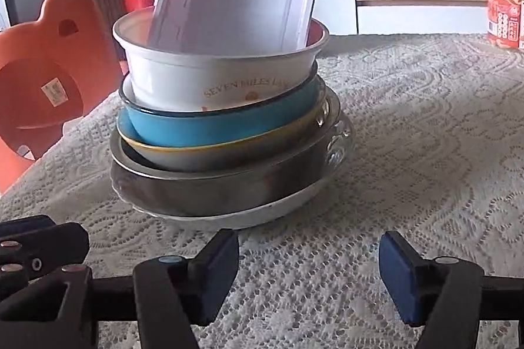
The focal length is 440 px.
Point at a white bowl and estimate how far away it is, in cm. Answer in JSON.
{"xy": [178, 82], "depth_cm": 24.5}
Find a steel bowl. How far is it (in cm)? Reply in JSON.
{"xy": [178, 194], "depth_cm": 25.9}
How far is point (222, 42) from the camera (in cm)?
33.2
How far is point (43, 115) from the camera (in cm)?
76.2
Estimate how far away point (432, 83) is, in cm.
49.7
